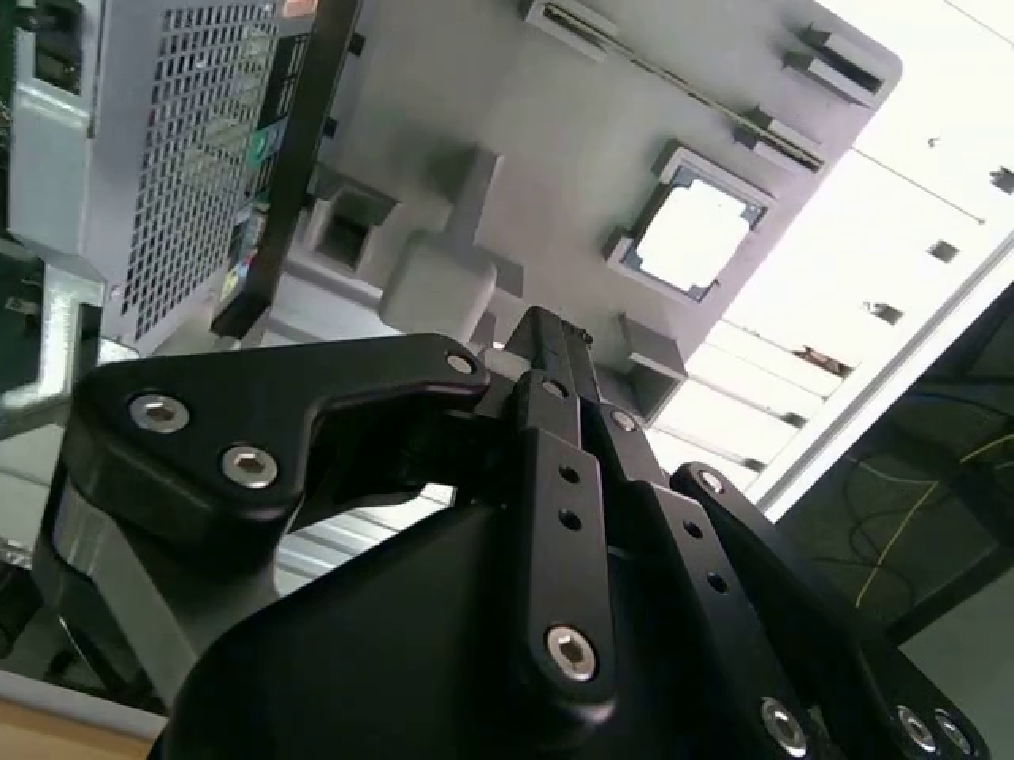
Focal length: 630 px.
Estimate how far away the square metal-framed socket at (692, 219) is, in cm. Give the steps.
True size ≈ 6.4 cm
Endpoints: (653, 287), (723, 168)
Apparent size = √((723 - 653)² + (287 - 168)²) = 138 px
Distance from the camera = focal length × true size / apparent size = 630 × 6.4 / 138 = 29.2 cm
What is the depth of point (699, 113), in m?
0.284
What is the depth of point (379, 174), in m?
0.304
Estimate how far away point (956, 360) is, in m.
1.211
